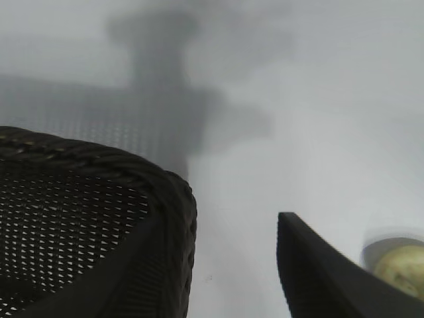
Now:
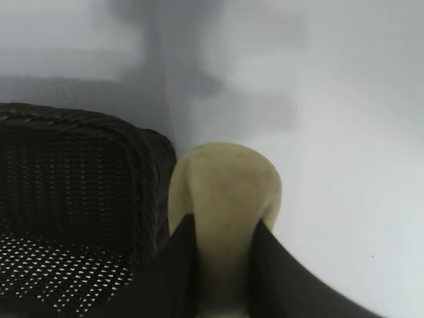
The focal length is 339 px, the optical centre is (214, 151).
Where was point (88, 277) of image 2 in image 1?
out of view
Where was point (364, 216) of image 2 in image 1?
out of view
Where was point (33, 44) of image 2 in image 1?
[123, 86]
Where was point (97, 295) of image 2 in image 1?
out of view
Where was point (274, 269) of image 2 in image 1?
on the gripper
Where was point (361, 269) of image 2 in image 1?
out of view
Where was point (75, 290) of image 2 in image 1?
out of view
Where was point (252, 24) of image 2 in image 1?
[354, 115]
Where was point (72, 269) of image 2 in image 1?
out of view
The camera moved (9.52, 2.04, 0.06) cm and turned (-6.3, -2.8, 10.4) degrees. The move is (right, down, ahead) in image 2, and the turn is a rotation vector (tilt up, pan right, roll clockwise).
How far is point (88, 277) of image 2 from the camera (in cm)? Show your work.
Match in image 1: out of view, so can't triangulate
Depth by eye ≈ 32.8 cm
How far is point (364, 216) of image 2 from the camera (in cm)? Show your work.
Match in image 1: out of view, so can't triangulate
Depth by eye ≈ 27.3 cm
